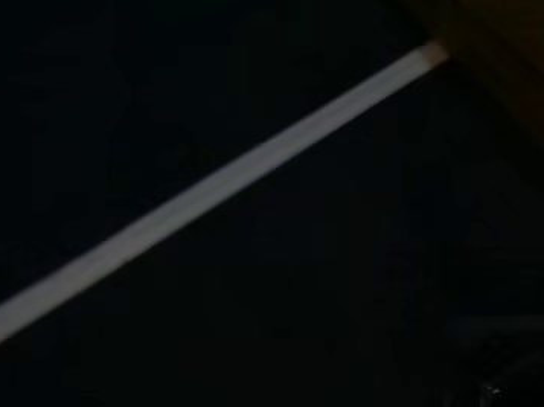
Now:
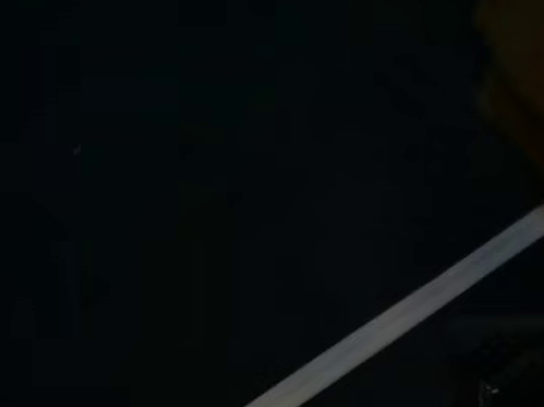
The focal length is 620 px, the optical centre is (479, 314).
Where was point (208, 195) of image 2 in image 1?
[102, 40]
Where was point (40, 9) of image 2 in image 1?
out of view
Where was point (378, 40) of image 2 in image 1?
out of view
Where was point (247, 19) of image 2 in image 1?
out of view
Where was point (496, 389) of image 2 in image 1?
on the gripper
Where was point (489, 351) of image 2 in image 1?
on the gripper
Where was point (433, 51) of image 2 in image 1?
out of view
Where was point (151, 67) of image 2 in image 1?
out of view
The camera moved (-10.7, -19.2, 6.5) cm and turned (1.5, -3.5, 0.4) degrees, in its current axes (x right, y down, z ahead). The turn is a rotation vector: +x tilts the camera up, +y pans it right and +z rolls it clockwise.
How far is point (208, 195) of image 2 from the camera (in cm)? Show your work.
In image 1: (102, 40)
Lens distortion: too large to triangulate
Depth by eye ≈ 80.8 cm
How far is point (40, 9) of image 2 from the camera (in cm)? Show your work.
In image 1: out of view, so can't triangulate
Depth by eye ≈ 89.7 cm
